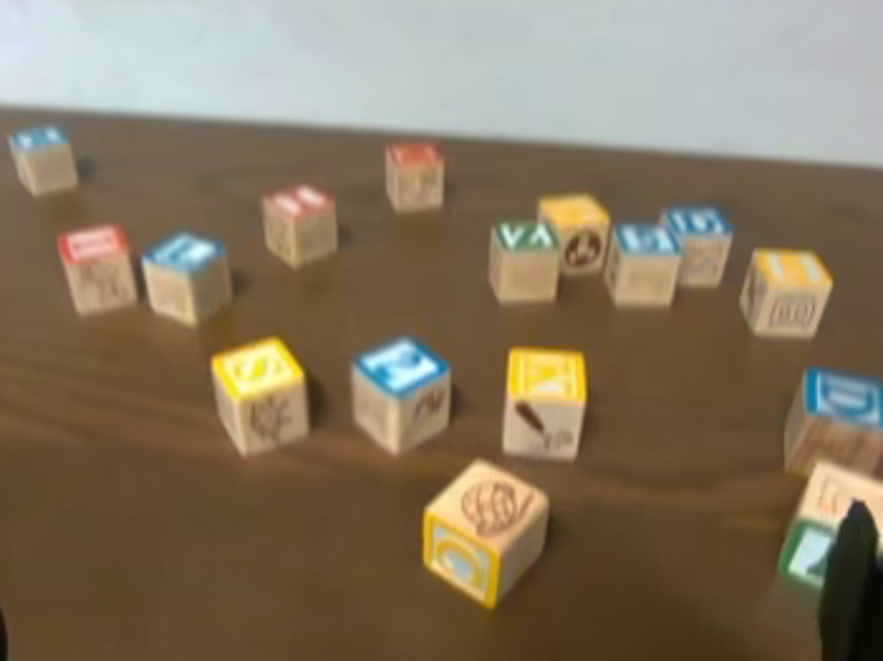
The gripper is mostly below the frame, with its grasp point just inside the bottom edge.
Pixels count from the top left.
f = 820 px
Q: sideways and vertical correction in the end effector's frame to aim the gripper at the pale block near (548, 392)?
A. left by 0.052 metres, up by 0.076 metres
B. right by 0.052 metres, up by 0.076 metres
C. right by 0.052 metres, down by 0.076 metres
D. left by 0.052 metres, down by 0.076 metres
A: C.
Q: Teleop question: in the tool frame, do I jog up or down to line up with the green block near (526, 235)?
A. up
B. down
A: B.
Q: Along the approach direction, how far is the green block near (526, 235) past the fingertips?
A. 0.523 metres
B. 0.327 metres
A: B.
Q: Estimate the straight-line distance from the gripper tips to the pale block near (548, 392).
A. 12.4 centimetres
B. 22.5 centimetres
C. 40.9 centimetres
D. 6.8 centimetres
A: B.
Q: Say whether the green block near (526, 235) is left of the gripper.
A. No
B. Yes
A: A.
